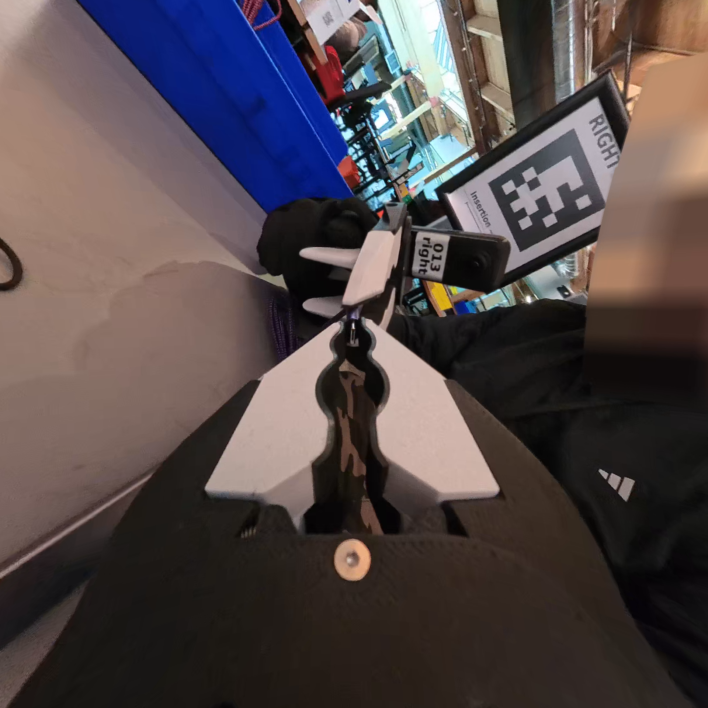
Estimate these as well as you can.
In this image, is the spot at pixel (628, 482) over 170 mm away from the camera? Yes.
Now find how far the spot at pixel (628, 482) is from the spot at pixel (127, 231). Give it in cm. ~48.5 cm
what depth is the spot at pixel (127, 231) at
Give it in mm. The camera is 188 mm from the spot at pixel (127, 231).
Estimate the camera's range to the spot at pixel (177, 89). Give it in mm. Estimated at 271 mm.
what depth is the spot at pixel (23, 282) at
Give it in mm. I'd estimate 132 mm.
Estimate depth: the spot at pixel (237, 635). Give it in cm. Maybe 4.1 cm.
